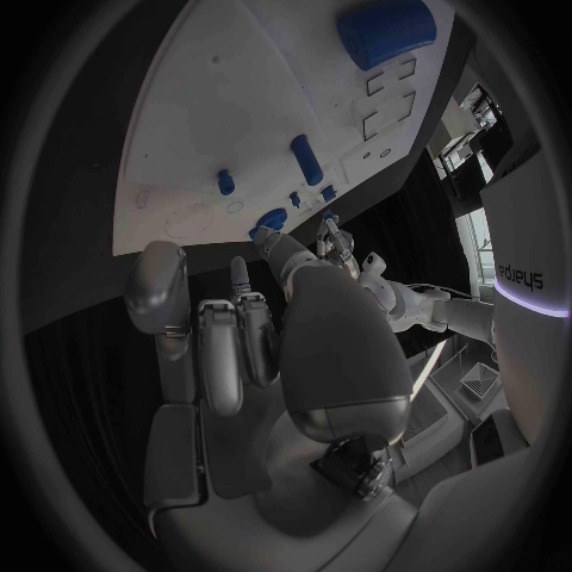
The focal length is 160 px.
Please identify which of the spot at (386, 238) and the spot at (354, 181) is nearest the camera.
spot at (354, 181)
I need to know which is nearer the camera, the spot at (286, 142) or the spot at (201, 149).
spot at (201, 149)
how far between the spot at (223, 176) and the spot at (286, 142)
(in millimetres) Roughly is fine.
60
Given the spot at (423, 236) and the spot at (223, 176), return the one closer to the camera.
spot at (223, 176)
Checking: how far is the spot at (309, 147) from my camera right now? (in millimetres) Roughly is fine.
121
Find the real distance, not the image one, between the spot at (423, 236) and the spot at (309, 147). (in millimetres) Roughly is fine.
1436
